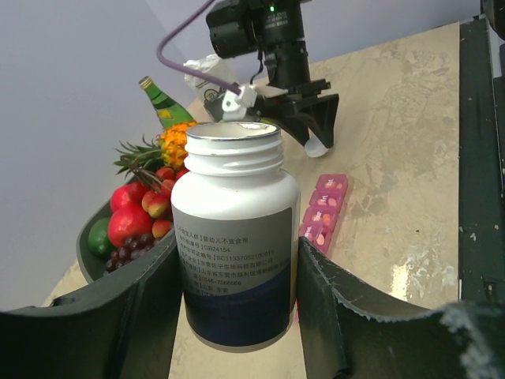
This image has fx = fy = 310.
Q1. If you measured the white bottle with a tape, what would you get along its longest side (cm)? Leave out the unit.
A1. 8.8

